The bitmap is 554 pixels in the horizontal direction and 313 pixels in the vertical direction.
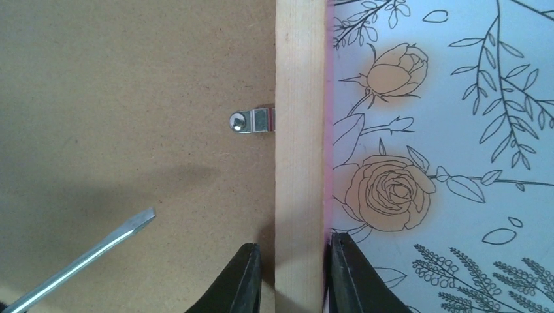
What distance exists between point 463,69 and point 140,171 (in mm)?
120

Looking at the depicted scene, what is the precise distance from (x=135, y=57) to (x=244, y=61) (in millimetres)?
47

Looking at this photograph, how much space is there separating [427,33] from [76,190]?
0.150 meters

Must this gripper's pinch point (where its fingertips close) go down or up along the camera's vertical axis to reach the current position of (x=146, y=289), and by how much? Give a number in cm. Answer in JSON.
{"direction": "down", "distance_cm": 2.0}

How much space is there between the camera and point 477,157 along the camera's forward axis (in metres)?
0.085

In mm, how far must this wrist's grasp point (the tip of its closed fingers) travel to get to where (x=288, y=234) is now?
15

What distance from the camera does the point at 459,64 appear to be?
0.086m

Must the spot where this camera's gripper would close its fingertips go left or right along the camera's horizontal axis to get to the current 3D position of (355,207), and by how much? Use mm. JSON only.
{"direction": "right", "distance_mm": 25}

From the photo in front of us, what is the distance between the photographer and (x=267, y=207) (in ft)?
0.317

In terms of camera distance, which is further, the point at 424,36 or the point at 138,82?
the point at 138,82

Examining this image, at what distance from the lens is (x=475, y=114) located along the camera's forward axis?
3.35 inches

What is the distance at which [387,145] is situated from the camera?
9.3 centimetres

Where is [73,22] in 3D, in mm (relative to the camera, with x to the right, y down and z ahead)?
(-87, -58, 118)

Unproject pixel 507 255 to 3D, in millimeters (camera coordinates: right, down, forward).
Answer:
(70, 30, 84)

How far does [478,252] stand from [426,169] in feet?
0.099

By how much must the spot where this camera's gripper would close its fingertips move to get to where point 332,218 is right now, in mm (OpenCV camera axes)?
(17, -13, 4)

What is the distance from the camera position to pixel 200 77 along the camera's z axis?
0.102 metres

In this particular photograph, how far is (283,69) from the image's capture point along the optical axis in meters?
0.083

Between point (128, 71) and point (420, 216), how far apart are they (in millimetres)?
120

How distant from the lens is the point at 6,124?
0.436ft

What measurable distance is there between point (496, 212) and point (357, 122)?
5.0 centimetres

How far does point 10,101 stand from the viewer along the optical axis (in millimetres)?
131

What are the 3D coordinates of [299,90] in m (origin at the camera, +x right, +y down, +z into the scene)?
(0.006, -0.020, 0.082)

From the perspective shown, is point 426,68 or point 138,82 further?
point 138,82
